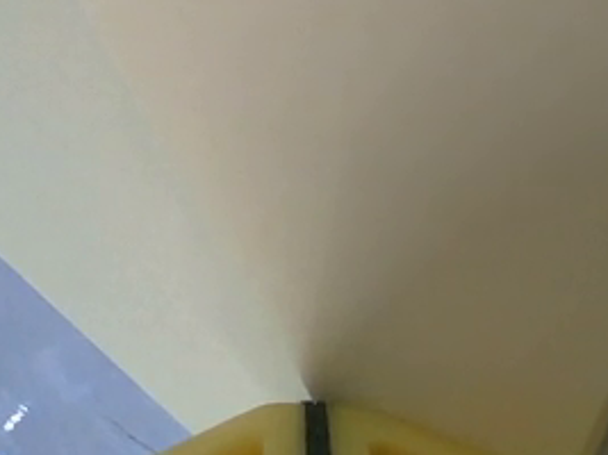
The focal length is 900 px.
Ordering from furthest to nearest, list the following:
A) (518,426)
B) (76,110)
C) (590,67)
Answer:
(76,110) > (518,426) > (590,67)

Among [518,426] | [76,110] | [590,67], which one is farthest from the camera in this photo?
[76,110]

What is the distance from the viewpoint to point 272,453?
0.081 m

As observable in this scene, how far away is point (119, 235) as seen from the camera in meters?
0.112

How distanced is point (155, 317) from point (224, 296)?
0.018 m

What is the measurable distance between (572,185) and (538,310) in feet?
0.040

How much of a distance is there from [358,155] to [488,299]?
16 mm

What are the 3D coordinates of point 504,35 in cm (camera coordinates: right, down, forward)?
(1.4, -1.3, 5.9)

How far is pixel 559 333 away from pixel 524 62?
22mm

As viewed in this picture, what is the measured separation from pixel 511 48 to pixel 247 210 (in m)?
0.038

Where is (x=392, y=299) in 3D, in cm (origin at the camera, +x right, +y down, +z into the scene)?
(0.8, 0.6, 8.1)

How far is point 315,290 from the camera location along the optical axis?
0.089 m

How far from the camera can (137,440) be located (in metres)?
0.139

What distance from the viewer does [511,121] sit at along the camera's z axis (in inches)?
2.45

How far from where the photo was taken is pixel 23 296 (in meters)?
0.144

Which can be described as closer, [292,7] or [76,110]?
[292,7]

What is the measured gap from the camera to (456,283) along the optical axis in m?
0.074

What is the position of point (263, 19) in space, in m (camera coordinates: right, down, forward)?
(-0.003, -0.018, 0.075)

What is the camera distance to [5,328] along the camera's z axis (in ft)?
0.517

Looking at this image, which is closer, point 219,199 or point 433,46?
point 433,46

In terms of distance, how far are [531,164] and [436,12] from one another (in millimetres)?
13

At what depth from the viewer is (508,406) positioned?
7.7cm
